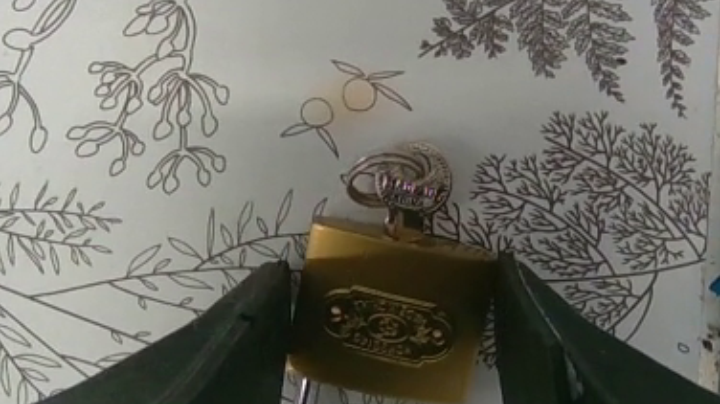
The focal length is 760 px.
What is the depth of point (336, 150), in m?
0.150
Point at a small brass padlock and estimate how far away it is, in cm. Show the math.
Position in the image: (391, 301)
Edge pixels: (376, 393), (422, 145)
Apparent size = sqrt((422 - 376)^2 + (393 - 145)^2) = 252 px
Actual size: about 5.0 cm
Depth = focal length * actual size / apparent size = 760 * 5.0 / 252 = 15.1 cm
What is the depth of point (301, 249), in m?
0.153
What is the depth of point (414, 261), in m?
0.142
